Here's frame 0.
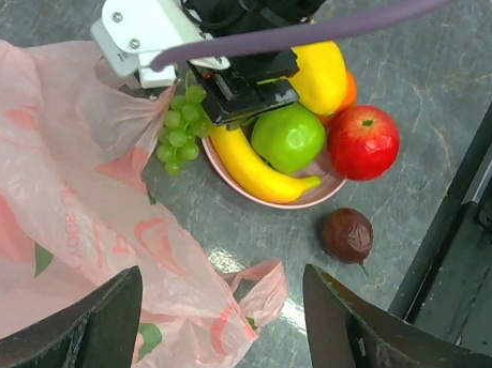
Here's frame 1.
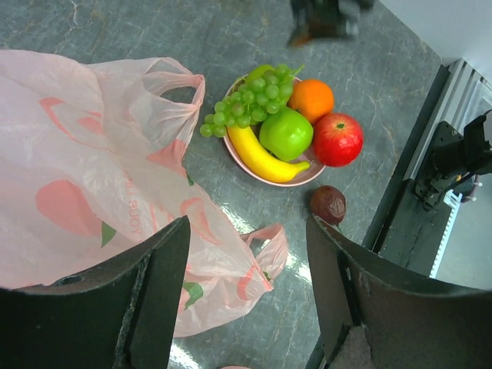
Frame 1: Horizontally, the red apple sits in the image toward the right.
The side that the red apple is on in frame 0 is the right.
